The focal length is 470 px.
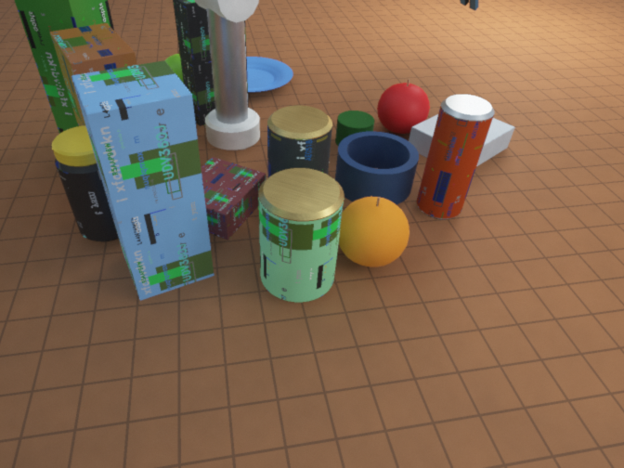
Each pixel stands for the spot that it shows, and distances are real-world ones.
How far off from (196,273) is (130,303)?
67 millimetres

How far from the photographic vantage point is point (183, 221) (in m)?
0.411

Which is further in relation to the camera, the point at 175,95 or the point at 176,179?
the point at 176,179

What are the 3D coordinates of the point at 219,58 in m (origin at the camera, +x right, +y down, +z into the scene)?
(-0.115, -0.217, 0.579)

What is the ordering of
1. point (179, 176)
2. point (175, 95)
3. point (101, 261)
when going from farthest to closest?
1. point (101, 261)
2. point (179, 176)
3. point (175, 95)

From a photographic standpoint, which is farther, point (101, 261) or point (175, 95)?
point (101, 261)

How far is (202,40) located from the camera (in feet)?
2.051

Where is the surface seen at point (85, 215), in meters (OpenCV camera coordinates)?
(-0.231, -0.019, 0.470)

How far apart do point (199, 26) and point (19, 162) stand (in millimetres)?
298

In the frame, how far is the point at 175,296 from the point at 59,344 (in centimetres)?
10.7

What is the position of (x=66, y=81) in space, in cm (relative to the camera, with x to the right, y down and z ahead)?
(-27.1, -16.8, 50.6)

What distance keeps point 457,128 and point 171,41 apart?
2.301 feet

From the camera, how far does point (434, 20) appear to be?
111.1cm

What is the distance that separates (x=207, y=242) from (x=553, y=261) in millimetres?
365

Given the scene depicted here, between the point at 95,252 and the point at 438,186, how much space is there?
1.243 feet

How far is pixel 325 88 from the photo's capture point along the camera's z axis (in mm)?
814

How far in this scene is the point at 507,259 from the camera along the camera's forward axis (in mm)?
516

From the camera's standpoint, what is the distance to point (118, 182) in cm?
35.7

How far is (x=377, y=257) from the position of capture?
0.460 metres

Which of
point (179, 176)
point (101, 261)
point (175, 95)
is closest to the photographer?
point (175, 95)

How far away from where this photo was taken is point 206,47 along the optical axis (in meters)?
0.634

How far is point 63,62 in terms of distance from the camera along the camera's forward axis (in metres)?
0.471
